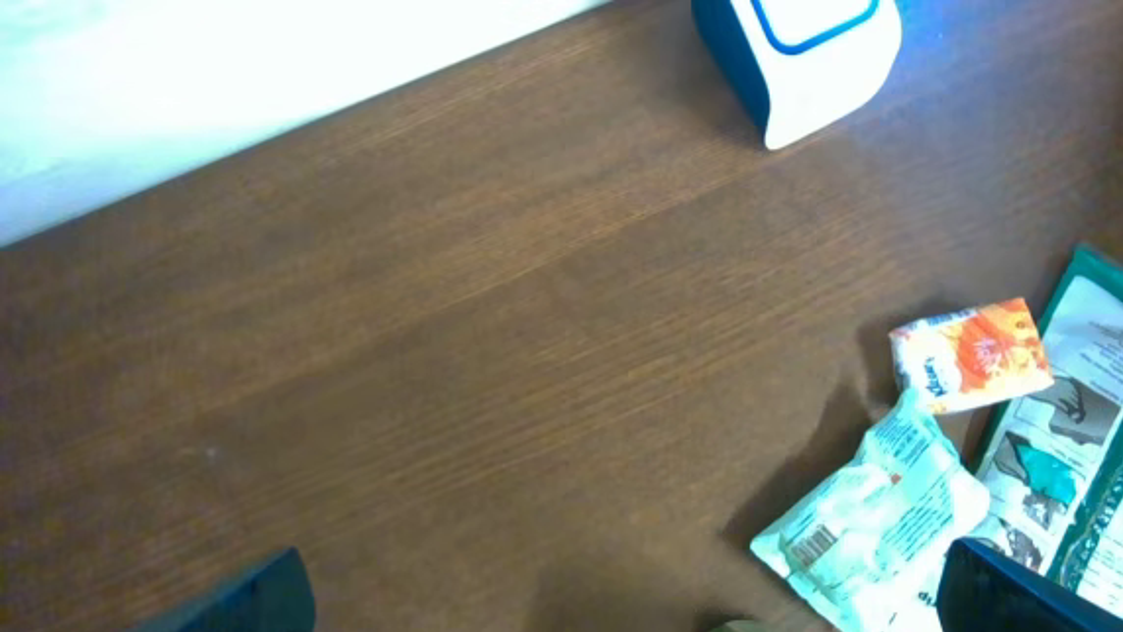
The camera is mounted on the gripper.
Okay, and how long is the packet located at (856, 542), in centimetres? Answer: around 11.1 cm
